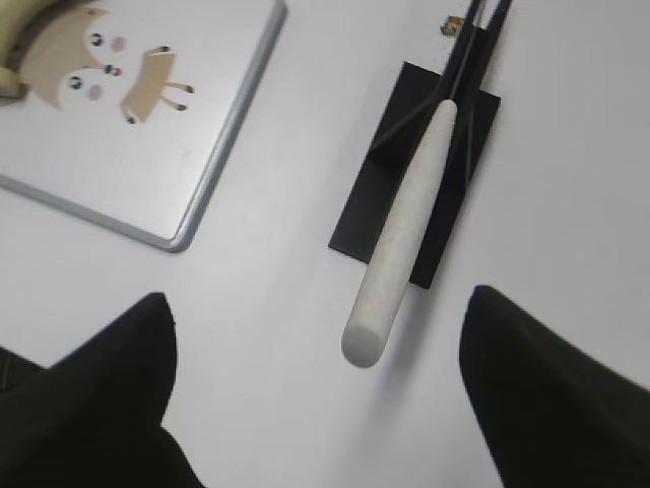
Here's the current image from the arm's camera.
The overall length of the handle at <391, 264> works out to 13.5 centimeters.
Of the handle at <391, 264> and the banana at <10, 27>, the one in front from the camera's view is the handle.
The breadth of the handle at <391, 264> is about 1.8 centimeters.
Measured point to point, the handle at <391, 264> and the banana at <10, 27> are 34.5 centimeters apart.
